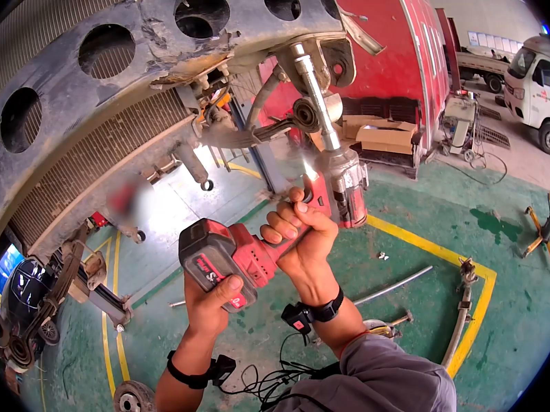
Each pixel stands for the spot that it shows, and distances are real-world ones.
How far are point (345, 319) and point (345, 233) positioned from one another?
1.801 meters

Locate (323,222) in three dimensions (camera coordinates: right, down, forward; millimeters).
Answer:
(62, 21, 265)

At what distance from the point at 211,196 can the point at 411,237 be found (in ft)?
10.168

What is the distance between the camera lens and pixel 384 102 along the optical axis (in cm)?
229.9

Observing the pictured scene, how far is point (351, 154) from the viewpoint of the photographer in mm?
264

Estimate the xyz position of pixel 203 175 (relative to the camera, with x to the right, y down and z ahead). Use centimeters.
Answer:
(-20.5, -8.8, 57.6)

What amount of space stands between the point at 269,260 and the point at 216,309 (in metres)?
0.092

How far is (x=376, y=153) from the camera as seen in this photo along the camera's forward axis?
236.9cm

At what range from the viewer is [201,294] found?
23.5 cm

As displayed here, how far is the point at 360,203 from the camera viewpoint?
0.938 feet

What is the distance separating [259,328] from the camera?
1495 mm

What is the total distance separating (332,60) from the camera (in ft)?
0.876

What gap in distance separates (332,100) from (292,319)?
0.353m

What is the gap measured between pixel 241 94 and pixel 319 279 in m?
1.114

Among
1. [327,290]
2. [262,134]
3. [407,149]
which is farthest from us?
[407,149]

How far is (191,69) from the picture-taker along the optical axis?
14.5 cm

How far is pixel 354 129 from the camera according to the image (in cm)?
269.9

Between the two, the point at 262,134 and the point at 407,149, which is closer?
the point at 262,134

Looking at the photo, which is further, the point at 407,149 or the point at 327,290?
the point at 407,149

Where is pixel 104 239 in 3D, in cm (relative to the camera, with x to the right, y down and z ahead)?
(-395.0, 83.4, 367.6)

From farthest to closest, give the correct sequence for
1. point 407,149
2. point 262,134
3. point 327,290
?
point 407,149 > point 262,134 > point 327,290

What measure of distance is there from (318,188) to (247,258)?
12.7cm
